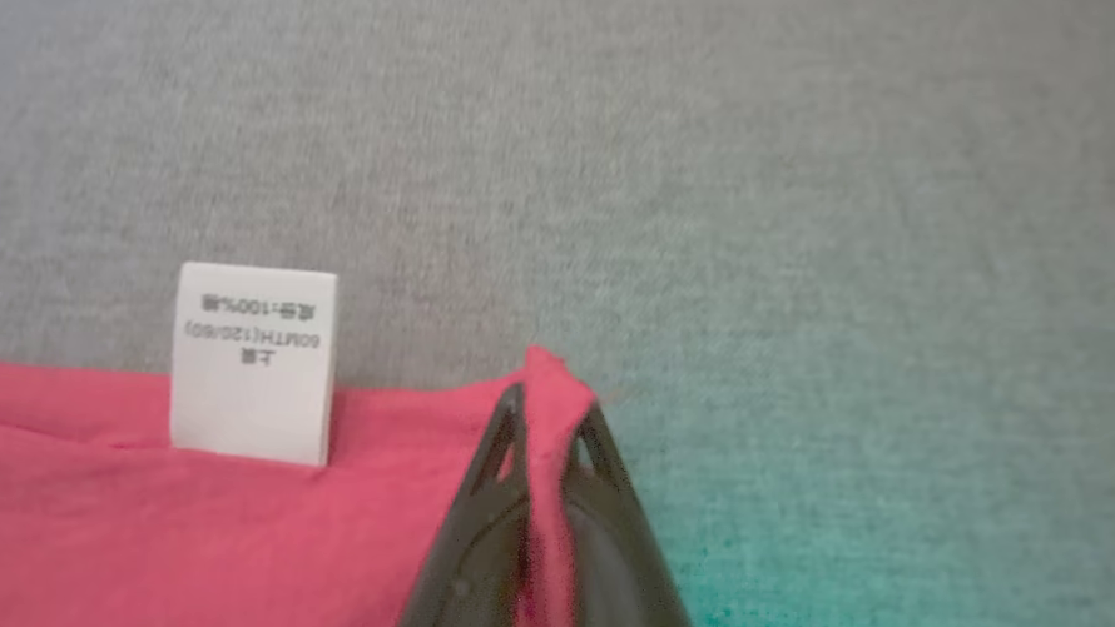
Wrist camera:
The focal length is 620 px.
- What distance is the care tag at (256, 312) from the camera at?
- 0.101 metres
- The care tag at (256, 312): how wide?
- 0.027 metres
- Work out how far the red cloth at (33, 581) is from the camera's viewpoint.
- 0.101 metres
